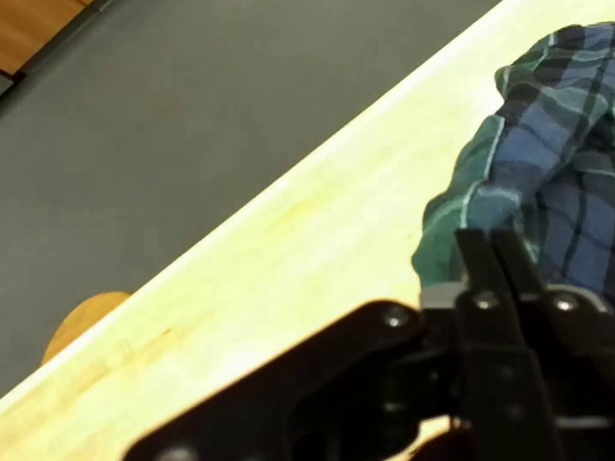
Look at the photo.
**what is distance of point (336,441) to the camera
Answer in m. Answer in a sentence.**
Point (336,441) appears at a camera distance of 0.105 meters.

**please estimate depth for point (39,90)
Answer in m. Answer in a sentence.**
The estimated depth of point (39,90) from the camera is 3.157 meters.

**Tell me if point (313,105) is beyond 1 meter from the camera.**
Yes

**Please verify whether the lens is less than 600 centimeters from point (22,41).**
Yes

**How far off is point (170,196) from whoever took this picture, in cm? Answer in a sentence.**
From the viewpoint of this photo, point (170,196) is 247.1 centimeters away.

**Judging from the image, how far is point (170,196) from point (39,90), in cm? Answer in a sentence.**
The distance separating point (170,196) and point (39,90) is roughly 115.2 centimeters.

